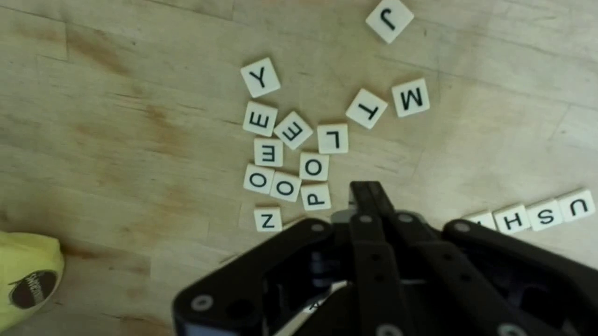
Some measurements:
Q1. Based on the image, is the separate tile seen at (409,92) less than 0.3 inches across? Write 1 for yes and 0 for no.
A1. 0

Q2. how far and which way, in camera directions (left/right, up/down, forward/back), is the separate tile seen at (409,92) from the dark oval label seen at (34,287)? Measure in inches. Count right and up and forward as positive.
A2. (10.2, 5.2, -2.1)

